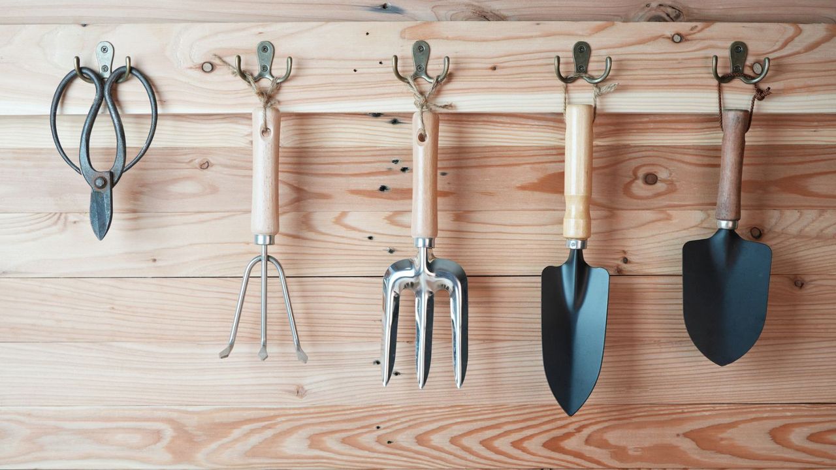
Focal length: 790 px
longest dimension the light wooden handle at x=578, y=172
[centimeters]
roughly 13.2 cm

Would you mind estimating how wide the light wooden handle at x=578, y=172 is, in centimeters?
roughly 2.6 cm

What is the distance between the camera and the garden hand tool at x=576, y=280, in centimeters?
roughly 81.7 cm

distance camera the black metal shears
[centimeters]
roughly 80.0 cm

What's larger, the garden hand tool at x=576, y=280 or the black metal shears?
the garden hand tool

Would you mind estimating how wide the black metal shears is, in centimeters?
roughly 9.7 cm

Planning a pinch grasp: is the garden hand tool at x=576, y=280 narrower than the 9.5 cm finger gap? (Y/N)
Y

